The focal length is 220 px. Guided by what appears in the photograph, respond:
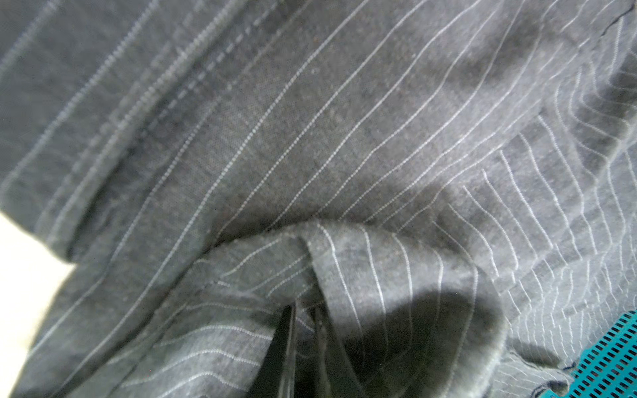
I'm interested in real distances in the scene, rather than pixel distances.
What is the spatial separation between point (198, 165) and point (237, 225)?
2.8cm

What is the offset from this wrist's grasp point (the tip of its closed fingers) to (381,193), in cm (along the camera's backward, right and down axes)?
(-0.4, 3.4, -5.1)

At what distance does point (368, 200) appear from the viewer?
98mm

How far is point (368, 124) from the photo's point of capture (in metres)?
0.08

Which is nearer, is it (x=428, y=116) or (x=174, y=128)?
(x=174, y=128)

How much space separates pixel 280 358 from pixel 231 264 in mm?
37

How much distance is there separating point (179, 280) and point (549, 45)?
0.17 meters

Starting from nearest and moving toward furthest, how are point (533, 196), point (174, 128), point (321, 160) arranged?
point (174, 128) → point (321, 160) → point (533, 196)

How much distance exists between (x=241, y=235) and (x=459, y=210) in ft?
0.35

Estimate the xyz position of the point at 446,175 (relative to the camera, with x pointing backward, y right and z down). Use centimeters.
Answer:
(-10.3, 6.5, -0.7)

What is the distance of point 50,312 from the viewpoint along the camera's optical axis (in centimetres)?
7.1

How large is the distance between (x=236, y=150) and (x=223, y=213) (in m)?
0.03

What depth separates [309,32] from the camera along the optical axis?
0.213 ft

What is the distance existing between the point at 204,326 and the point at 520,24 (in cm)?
17.1

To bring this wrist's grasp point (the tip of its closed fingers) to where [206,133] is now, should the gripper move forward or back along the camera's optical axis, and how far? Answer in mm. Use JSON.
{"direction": "back", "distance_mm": 29}

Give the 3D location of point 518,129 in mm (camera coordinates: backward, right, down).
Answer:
(-106, 102, -28)

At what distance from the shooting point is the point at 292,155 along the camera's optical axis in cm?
8.0

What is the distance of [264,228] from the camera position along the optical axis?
9.1 centimetres

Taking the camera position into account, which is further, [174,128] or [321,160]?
[321,160]

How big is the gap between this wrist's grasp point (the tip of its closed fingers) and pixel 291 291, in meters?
0.01

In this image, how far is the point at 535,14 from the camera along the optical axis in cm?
8.9

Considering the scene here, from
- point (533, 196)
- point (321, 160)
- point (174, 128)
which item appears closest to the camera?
point (174, 128)

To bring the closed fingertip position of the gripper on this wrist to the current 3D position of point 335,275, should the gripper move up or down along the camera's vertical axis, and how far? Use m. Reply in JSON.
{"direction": "up", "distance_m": 0.019}

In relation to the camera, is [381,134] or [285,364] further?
[381,134]

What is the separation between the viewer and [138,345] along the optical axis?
0.09 metres

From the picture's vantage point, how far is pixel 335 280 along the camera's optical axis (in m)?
0.09

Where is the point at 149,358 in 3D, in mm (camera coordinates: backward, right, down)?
(-83, -59, 58)
